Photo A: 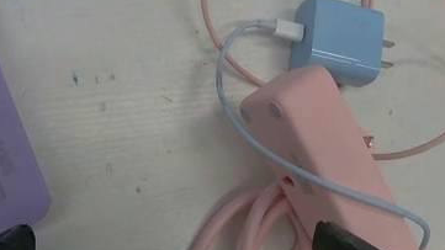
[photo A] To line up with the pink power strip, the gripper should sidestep right.
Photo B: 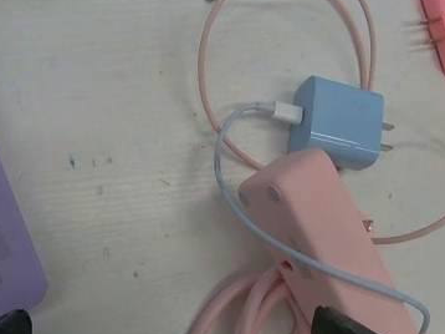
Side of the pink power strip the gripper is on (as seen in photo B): left
